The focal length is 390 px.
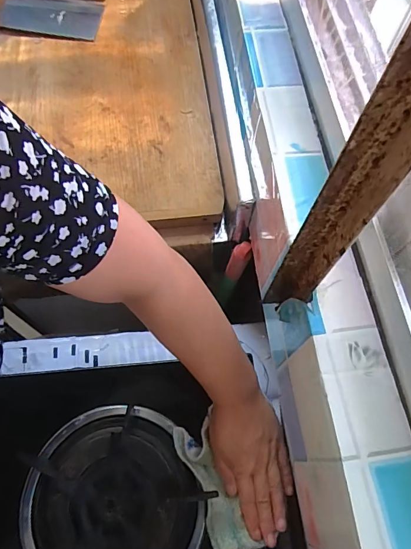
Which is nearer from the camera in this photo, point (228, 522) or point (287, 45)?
point (228, 522)

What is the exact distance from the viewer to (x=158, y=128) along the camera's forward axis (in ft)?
2.090

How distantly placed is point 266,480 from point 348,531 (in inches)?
4.67

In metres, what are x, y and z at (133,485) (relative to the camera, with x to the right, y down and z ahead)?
(-0.083, 0.245, 0.450)

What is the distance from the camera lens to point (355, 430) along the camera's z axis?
12.37 inches

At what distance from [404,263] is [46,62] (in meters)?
0.671

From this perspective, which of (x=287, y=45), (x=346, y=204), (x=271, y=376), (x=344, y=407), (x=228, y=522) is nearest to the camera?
(x=346, y=204)

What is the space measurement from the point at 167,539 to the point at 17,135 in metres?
0.427

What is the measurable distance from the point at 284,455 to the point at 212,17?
66.0 cm

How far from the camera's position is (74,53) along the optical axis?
2.288 ft

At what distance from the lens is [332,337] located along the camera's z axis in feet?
1.126

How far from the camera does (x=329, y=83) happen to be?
389mm

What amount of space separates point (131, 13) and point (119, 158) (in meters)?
0.352

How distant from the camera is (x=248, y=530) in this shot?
446 millimetres

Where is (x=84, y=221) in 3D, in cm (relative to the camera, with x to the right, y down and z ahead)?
(-8.7, -3.8, 27.8)

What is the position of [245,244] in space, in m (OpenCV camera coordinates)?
(0.054, -0.041, 0.542)

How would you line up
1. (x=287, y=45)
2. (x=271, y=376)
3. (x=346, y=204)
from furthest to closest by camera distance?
(x=271, y=376) > (x=287, y=45) > (x=346, y=204)

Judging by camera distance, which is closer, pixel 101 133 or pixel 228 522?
pixel 228 522

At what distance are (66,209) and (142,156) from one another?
1.238 ft

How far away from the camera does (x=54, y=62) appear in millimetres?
678

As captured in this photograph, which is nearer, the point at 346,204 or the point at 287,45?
the point at 346,204

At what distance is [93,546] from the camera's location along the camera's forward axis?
0.419m

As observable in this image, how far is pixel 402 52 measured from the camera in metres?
0.160
